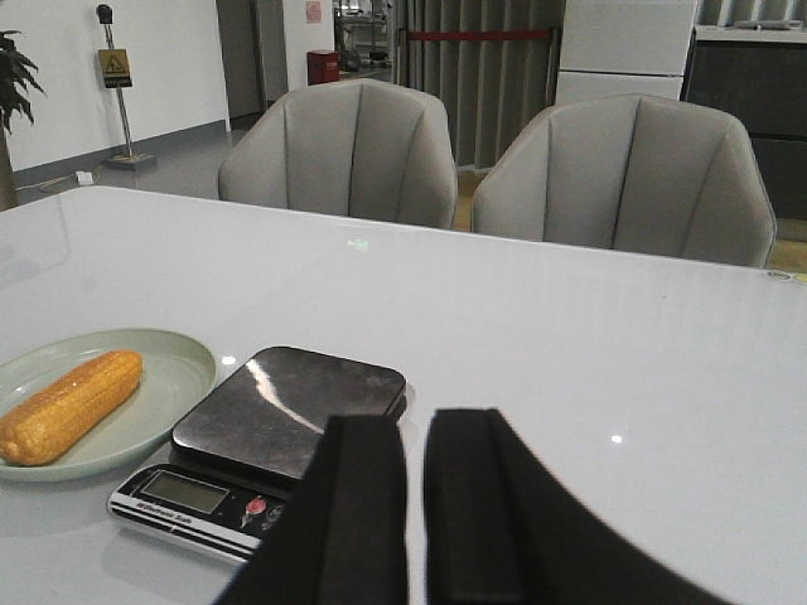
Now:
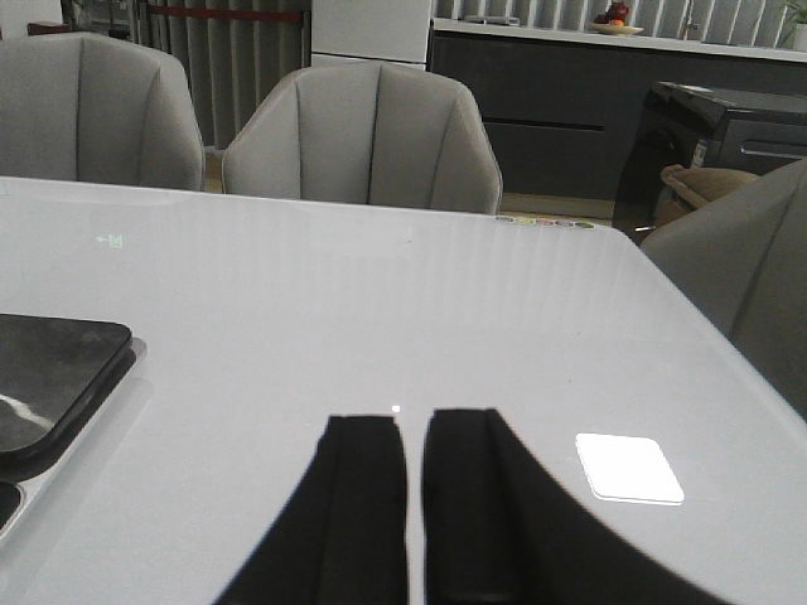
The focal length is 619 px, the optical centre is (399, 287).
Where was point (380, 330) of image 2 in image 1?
[630, 397]
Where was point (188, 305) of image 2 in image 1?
[445, 350]
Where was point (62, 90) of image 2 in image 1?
[342, 132]
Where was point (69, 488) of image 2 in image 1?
hidden
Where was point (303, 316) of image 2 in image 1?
[551, 373]
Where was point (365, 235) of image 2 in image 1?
[614, 285]
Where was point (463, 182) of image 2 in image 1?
[727, 224]
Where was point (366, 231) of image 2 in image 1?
[615, 280]
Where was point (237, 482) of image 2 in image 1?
hidden
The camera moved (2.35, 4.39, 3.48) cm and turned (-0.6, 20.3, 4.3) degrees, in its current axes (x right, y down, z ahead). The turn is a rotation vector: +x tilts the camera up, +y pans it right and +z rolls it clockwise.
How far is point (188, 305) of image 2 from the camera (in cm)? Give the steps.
In image 1: (445, 350)
Lens distortion: small
With the camera's turn undone = (445, 350) rotated by (0.6, -20.3, -4.3) degrees = (226, 350)
Parallax in y = 350 - 305 = 45 px
Pixels from centre = 350 - 287 = 63 px
Depth = (focal length * move down - pixels from centre * move ahead) / parallax = (619 * 4.39 - 63 * 3.48) / 45 = (2717.41 - 219.24) / 45 = 2498.17 / 45 = 55.5 cm
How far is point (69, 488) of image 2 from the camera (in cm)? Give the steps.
In image 1: hidden, so can't triangulate
Estimated depth ≈ 35.4 cm
